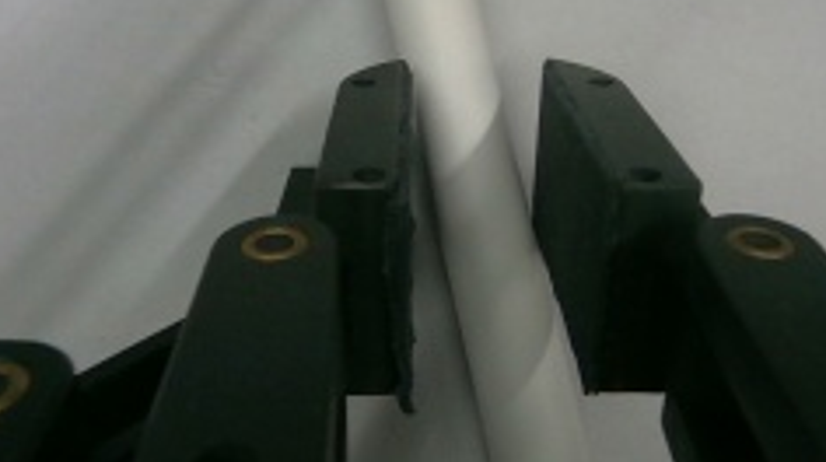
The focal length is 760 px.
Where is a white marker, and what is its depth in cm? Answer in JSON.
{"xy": [523, 376], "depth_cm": 9.0}
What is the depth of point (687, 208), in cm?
7.3
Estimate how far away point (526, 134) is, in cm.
10.8
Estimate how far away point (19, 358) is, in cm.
6.3
